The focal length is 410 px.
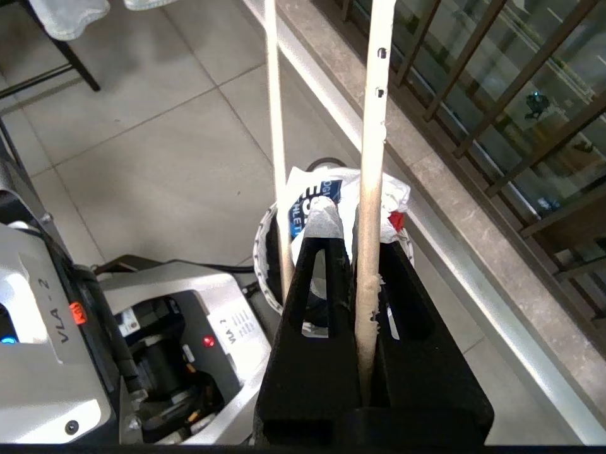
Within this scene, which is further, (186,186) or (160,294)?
(186,186)

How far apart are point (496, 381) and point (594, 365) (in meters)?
0.297

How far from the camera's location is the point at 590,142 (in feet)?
2.457

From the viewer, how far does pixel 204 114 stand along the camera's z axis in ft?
4.718

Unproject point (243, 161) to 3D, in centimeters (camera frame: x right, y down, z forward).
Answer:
(-20.1, -22.0, 138.8)

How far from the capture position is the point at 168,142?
1.396 metres

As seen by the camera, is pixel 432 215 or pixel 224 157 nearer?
pixel 432 215

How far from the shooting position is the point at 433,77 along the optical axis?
3.357ft

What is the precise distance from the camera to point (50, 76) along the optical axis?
1302 millimetres

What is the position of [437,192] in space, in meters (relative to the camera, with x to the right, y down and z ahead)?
(0.356, -0.092, 1.076)

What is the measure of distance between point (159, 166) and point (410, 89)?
0.828 meters

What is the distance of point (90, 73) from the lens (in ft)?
4.808

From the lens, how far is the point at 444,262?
1225 mm

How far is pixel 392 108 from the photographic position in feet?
3.766

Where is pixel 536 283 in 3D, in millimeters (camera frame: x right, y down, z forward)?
(580, 140, 999)

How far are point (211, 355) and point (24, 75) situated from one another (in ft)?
4.065

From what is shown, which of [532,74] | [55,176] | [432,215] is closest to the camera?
[532,74]

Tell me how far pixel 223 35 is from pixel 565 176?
1.267 m

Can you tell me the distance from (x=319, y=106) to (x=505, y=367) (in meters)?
1.016

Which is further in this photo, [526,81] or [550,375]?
[550,375]

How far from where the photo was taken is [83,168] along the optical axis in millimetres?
1348

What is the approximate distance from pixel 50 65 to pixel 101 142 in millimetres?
372

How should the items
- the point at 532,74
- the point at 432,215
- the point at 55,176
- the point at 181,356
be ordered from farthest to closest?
the point at 55,176 → the point at 432,215 → the point at 181,356 → the point at 532,74
